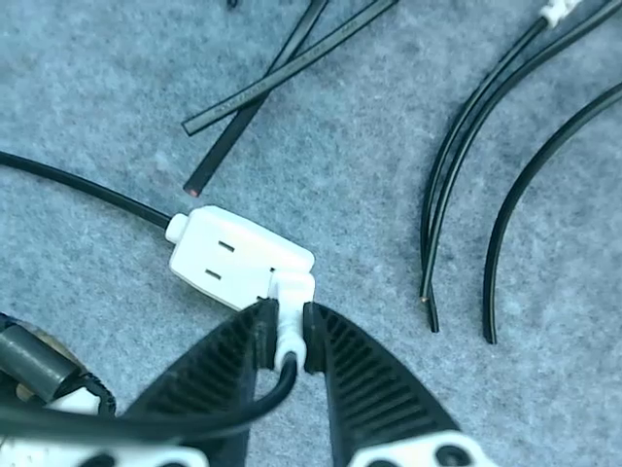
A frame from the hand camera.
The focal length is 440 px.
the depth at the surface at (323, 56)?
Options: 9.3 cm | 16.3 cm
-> 16.3 cm
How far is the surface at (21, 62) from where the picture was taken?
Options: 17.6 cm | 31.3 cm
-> 17.6 cm
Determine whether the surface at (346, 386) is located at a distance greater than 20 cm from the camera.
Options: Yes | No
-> No
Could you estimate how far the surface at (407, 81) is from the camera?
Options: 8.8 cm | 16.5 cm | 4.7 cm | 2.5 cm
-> 16.5 cm
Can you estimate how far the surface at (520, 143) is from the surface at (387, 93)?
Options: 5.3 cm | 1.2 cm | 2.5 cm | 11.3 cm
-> 5.3 cm
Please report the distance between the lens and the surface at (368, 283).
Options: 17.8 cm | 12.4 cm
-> 17.8 cm
